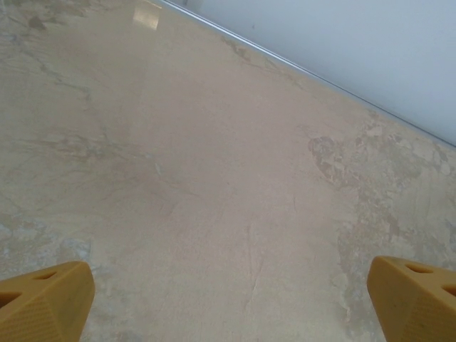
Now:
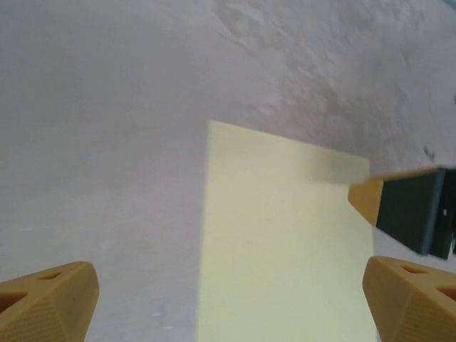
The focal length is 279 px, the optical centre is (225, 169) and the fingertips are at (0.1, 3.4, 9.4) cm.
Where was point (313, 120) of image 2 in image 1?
[381, 237]
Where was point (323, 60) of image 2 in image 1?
[385, 197]
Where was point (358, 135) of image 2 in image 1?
[418, 254]
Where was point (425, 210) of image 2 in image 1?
out of view
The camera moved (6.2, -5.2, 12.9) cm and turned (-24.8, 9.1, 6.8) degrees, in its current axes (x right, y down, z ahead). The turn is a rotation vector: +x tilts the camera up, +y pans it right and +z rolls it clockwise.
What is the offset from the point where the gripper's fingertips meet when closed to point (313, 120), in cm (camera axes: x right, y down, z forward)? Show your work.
Same point in image 1: (381, 237)
Lens distortion: small
Corrected for the turn = (381, 237) rotated by (24.8, -9.1, -6.8) degrees = (327, 99)
Shift in y = 99 − 120 = -21 px
Pixels from centre = 99 − 169 = -70 px
Depth = (focal length × move down − pixels from centre × move ahead) / shift = (279 × (-5.2) − (-70) × 12.9) / (-21) = (-1450.8 − (-903)) / (-21) = -547.8 / (-21) = 26.1 cm
Right of the camera = (x − centre x) × depth / focal length = (313 − 225) × 26.1 / 279 = 8.2 cm
Down from the camera = (y − centre y) × depth / focal length = (120 − 169) × 26.1 / 279 = -4.6 cm
From the fingertips = (right, down, depth) − fingertips = (8.2, -4.6, 26.1) − (0.1, 3.4, 9.4) = (8.1, -8.0, 16.7) cm
Would the fingertips close on that exact spot? no
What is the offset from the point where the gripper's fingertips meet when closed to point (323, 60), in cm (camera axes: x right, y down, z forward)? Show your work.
Same point in image 1: (385, 197)
Lens distortion: small, but the point shifts too little to triangulate reliably
Estimated depth ≈ 28.7 cm
Right of the camera ≈ 10.3 cm
Down from the camera ≈ -11.3 cm
From the fingertips = (right, down, depth) − fingertips = (10.3, -11.3, 28.7) − (0.1, 3.4, 9.4) = (10.2, -14.7, 19.3) cm
Would the fingertips close on that exact spot? no
